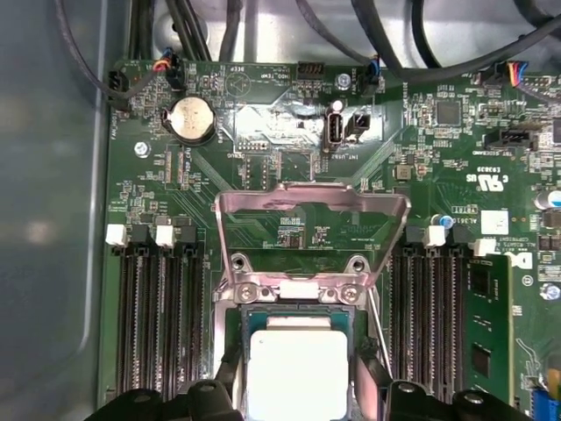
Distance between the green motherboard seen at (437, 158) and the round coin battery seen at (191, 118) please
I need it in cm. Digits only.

12

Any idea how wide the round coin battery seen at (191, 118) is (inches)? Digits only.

1

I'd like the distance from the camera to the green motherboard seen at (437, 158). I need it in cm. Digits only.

17

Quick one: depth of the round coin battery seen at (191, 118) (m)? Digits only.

0.16

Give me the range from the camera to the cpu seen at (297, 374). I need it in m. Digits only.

0.15

